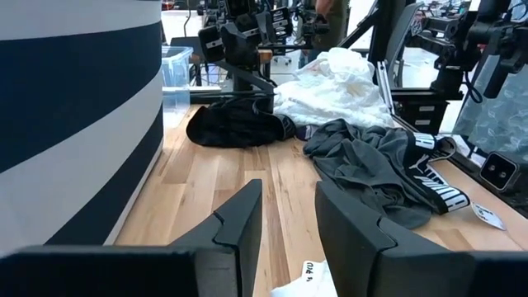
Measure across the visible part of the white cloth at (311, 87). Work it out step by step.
True size ≈ 23.6 cm
Edge pixels: (276, 87), (378, 87)
Apparent size = 378 - 276 = 102 px
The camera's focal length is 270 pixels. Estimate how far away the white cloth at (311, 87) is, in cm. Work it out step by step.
Depth = focal length · true size / apparent size = 270 · 23.6 / 102 = 62.5 cm
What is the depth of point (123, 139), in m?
0.297
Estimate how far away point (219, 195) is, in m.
0.382
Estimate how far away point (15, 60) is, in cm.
14.8
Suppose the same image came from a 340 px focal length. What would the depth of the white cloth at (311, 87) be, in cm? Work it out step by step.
Depth = focal length · true size / apparent size = 340 · 23.6 / 102 = 78.7 cm
